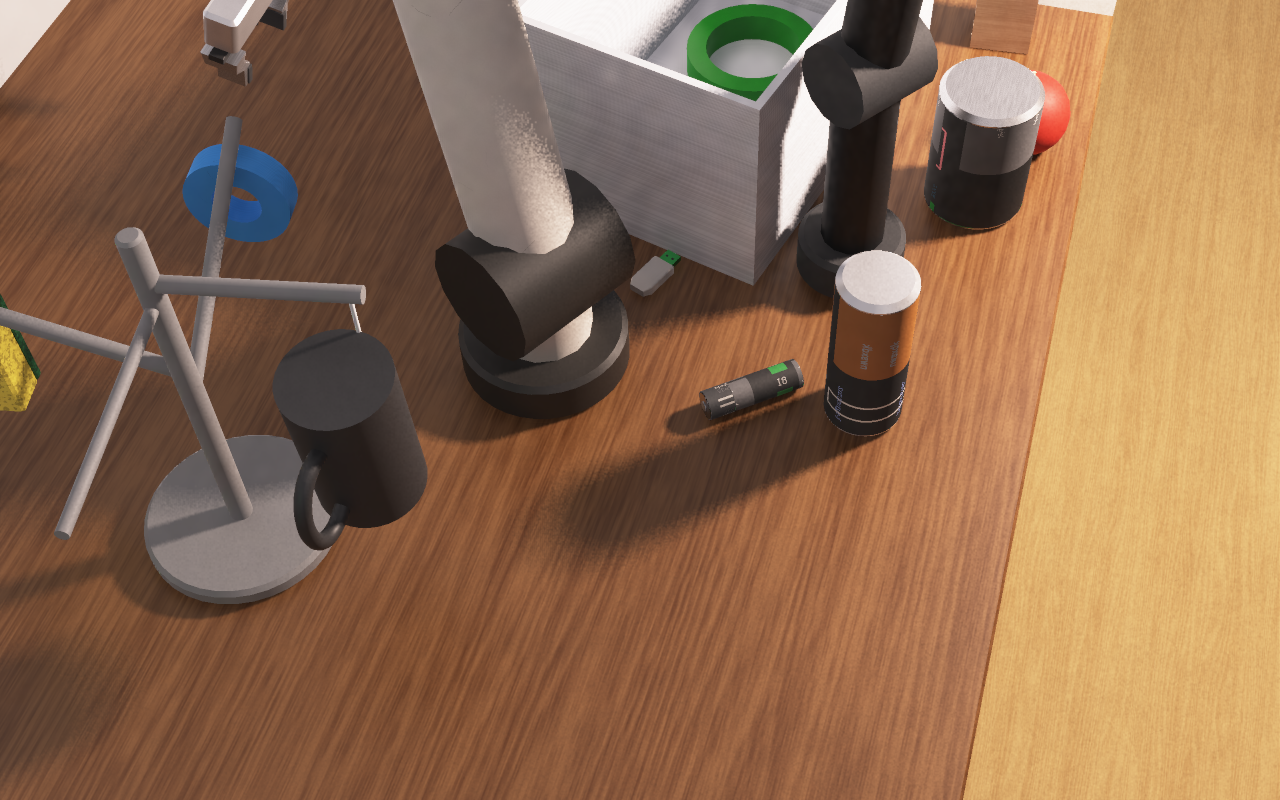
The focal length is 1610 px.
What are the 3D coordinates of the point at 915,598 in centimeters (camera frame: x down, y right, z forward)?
(12.5, 17.3, 100.8)

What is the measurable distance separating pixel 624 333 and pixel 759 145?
15.8 cm

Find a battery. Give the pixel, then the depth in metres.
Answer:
[751, 389], 1.089 metres

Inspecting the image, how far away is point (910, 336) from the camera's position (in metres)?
1.016

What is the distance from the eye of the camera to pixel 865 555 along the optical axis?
1.028 metres

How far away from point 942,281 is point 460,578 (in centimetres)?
41.5

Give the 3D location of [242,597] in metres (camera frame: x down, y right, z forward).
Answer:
(0.125, -0.251, 1.013)

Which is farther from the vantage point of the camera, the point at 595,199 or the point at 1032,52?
the point at 1032,52

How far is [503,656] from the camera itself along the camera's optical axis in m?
0.992

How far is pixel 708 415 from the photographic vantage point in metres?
1.092

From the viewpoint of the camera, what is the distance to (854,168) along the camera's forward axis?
1.075 meters

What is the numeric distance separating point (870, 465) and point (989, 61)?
0.312 meters

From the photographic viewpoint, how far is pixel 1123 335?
201.6 centimetres

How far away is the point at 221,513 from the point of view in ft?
3.436

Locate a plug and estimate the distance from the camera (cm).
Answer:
(654, 273), 117.1 cm

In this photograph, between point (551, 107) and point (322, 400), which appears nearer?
point (322, 400)

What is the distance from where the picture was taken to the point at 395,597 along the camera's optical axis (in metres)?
1.021

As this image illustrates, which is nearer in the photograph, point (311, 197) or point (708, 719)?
point (708, 719)

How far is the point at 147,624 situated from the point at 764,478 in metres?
0.408
